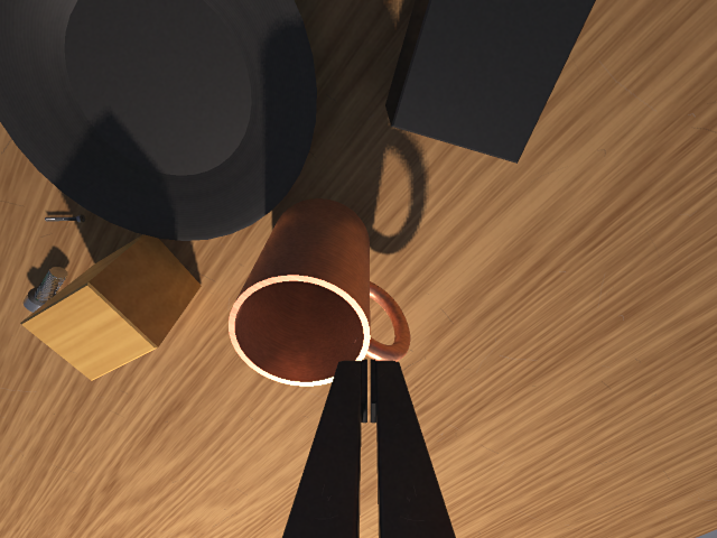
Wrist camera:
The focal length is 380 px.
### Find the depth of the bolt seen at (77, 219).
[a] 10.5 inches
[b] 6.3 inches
a

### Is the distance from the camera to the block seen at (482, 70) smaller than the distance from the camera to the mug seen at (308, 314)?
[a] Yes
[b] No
a

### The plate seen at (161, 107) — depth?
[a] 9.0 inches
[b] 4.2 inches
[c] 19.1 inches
a

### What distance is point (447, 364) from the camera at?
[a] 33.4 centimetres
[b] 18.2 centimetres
a

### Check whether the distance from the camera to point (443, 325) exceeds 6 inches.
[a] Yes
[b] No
a

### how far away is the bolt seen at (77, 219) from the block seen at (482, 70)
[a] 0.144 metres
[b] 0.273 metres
b

